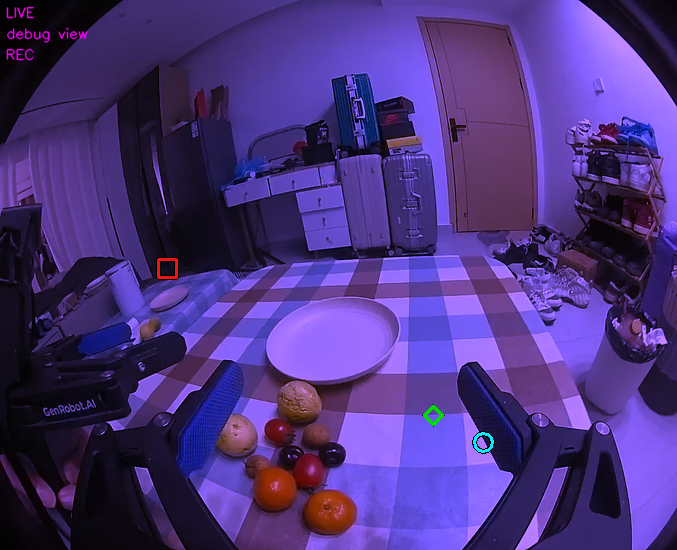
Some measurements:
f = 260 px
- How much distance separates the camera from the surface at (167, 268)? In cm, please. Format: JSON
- {"value_cm": 233.6}
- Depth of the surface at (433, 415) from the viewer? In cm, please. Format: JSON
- {"value_cm": 24.8}
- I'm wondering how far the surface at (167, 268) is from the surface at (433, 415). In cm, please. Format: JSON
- {"value_cm": 299.7}
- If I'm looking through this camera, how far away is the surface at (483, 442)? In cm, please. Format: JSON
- {"value_cm": 20.2}
